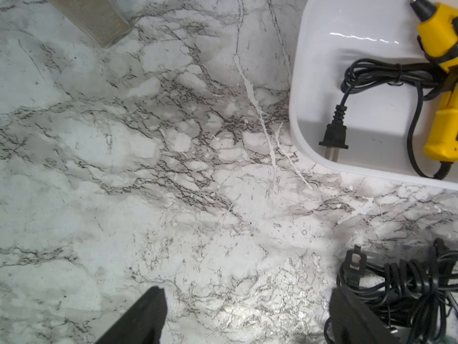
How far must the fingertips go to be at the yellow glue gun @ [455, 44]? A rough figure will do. 11in
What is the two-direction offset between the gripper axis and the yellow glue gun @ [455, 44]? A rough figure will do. right: 8in and up: 4in
